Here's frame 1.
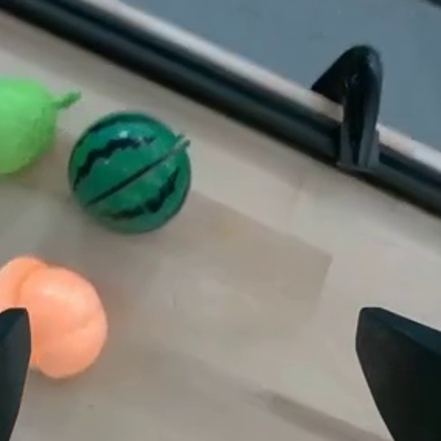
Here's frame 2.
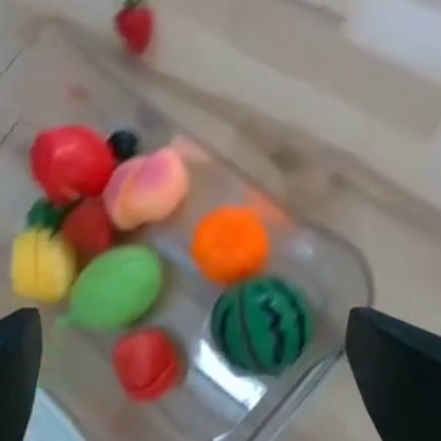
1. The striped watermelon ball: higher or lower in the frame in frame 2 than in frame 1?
Lower.
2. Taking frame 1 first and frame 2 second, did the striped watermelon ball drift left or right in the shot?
Right.
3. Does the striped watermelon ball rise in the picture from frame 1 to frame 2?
No.
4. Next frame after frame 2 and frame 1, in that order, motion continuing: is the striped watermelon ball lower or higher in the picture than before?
Higher.
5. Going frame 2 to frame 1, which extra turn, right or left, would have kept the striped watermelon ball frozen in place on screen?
Left.
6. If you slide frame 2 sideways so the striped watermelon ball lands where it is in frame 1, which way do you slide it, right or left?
Left.
